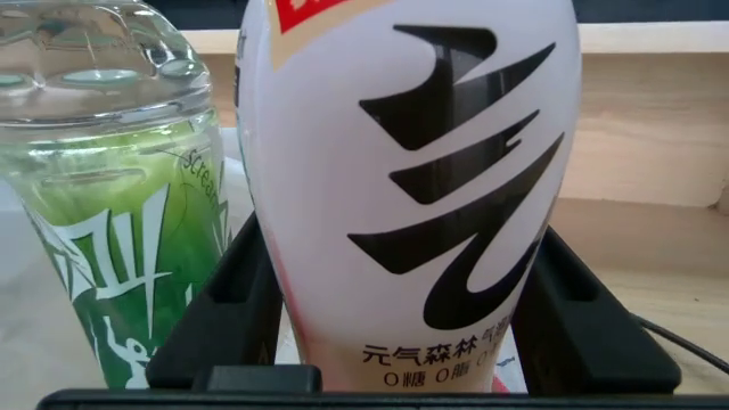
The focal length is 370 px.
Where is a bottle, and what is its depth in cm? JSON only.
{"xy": [408, 113], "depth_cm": 5.3}
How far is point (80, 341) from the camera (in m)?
0.186
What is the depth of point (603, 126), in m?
0.380
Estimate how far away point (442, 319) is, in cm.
7.3
